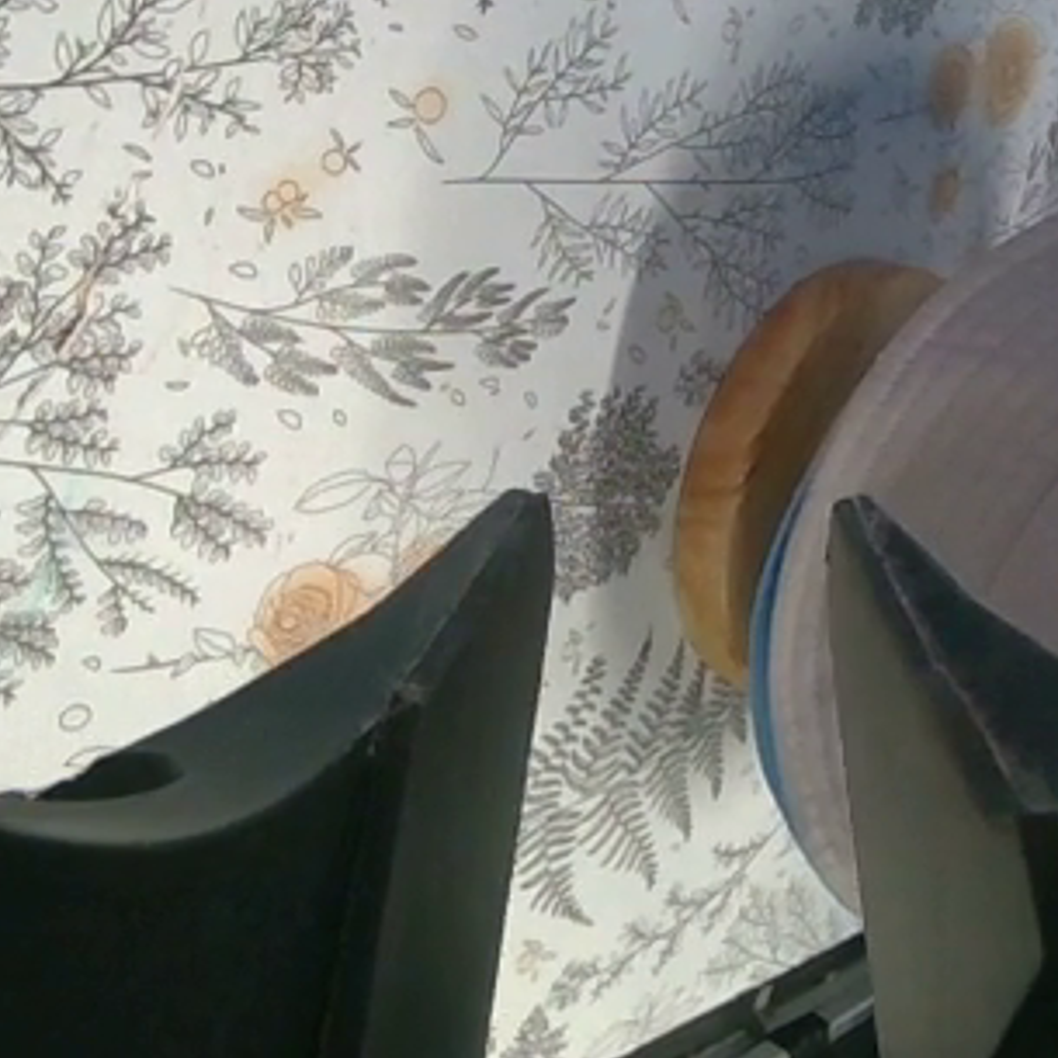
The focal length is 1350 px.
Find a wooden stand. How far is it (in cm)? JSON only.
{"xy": [744, 463], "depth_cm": 39.9}
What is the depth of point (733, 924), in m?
0.505
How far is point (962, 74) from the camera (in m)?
0.479
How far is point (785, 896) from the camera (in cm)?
53.1
